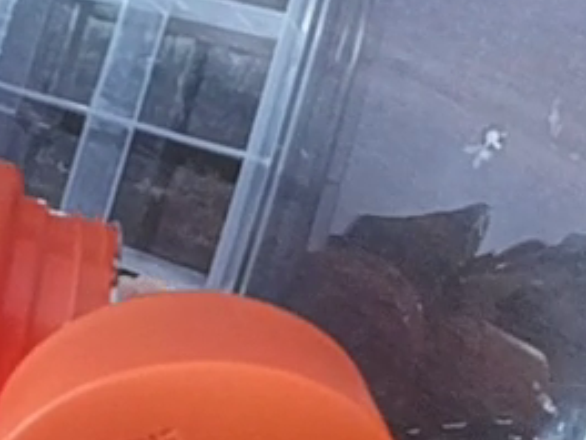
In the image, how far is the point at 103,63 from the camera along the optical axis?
15.3 cm

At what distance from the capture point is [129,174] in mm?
151

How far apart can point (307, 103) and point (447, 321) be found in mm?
50

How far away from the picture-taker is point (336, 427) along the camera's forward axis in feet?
0.259

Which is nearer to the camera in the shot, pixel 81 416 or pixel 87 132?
pixel 81 416

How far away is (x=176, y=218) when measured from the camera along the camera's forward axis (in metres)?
0.150

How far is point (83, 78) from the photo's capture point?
15.4 centimetres

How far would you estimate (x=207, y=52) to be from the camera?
0.149 meters

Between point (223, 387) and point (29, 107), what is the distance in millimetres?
105

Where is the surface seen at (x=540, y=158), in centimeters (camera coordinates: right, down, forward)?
(4.7, -1.0, 13.7)

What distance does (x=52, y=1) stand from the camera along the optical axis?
0.156 metres

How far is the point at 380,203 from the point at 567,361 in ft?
0.154

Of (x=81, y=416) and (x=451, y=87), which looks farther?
(x=451, y=87)

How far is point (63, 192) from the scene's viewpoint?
154 millimetres

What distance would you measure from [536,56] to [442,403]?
0.220 ft

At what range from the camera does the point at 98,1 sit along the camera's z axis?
153 millimetres

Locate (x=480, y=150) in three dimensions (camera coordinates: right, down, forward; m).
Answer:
(0.035, -0.012, 0.139)

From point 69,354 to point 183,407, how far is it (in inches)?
0.56

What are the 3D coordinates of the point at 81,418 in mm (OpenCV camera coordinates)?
(-21, 21, 73)

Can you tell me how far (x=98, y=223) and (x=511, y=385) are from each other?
8.2cm
